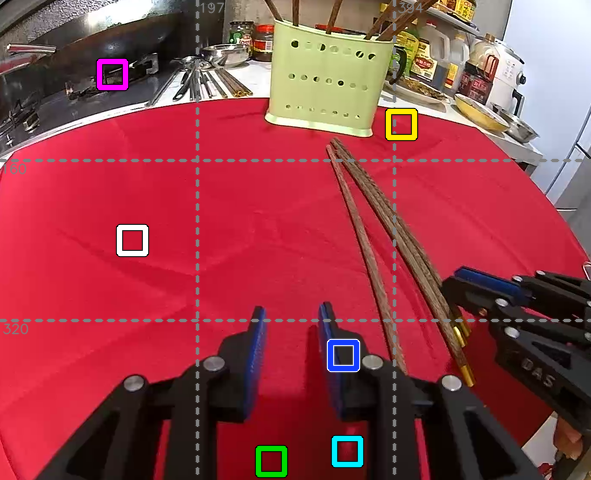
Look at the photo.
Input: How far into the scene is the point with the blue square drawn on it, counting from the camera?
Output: Approx. 8.3 cm.
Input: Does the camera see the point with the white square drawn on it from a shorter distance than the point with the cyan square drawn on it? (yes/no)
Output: No.
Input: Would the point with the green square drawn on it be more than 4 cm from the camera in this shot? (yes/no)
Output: Yes.
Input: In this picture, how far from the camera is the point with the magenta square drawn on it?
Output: Approx. 38.2 cm.
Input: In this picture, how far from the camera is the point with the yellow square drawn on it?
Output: Approx. 37.4 cm.
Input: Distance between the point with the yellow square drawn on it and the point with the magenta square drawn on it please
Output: Approx. 59.2 cm.
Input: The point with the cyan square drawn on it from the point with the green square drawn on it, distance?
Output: Approx. 3.9 cm.
